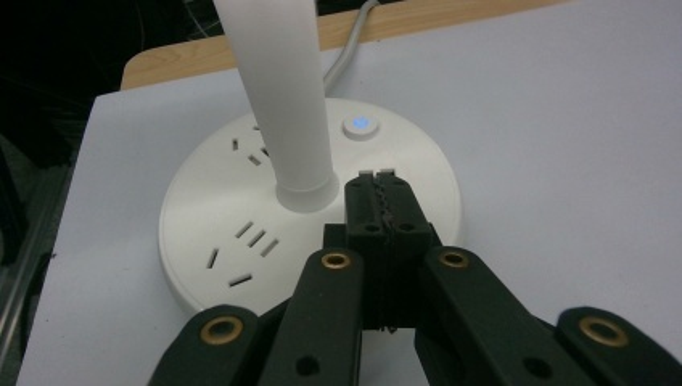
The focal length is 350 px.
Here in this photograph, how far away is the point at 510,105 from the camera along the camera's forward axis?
0.205m

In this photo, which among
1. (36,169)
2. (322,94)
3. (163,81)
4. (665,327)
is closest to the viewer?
(322,94)

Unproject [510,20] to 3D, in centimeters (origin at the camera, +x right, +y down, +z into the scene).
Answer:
(12.8, -13.1, 26.2)

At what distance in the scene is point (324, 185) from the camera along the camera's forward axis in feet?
0.416

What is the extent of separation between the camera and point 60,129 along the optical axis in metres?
1.200

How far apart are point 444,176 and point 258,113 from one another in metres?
0.076

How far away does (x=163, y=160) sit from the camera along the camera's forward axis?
197mm

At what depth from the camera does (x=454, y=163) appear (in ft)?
0.593

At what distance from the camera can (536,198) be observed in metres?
0.164

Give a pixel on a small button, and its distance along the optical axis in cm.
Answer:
(359,126), 15.3 cm

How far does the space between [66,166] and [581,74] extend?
1.533 metres

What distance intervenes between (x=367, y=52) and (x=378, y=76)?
3.1cm

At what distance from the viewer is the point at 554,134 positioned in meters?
0.189

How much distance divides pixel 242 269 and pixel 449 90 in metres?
0.166

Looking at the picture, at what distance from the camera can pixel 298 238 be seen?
4.86 inches

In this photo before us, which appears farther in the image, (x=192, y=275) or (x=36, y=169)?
(x=36, y=169)

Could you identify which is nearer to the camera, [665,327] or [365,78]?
[665,327]

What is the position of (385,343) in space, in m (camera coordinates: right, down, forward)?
(0.016, 0.055, 0.127)
